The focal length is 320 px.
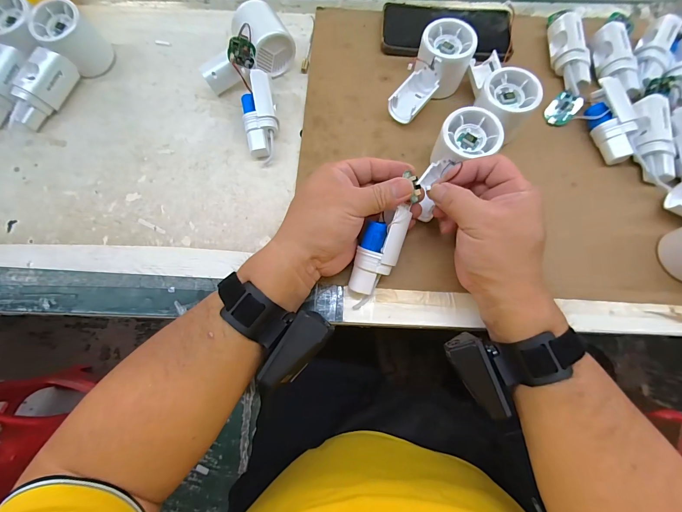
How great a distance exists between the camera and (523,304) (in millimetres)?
243

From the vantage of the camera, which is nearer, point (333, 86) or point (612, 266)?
point (612, 266)

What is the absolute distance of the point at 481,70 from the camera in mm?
362

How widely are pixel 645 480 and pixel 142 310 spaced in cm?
42.5

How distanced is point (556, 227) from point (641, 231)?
0.270ft

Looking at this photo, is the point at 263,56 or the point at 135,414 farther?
the point at 263,56

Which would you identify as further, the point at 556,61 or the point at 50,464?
the point at 556,61

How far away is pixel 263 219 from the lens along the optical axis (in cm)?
34.4

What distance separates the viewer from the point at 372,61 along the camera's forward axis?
0.40 meters

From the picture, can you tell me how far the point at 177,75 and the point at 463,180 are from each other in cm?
38.1

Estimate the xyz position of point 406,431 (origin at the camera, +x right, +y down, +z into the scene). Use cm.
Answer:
(8.0, 21.5, 38.7)

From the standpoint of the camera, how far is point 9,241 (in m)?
0.35

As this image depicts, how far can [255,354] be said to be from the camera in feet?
0.87

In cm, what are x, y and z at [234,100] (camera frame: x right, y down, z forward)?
(-13.2, -19.3, 39.1)

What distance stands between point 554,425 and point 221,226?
347 mm

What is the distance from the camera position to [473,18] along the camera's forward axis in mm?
426

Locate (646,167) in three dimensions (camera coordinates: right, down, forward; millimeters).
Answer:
(323, -93, 333)

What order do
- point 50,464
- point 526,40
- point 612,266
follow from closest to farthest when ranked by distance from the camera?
point 50,464 < point 612,266 < point 526,40

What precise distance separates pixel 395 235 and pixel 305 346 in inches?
4.96

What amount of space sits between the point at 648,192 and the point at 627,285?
114 mm

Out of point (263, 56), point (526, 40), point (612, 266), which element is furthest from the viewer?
point (526, 40)

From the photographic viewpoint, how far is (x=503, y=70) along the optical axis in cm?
32.8

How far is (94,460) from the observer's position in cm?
21.7
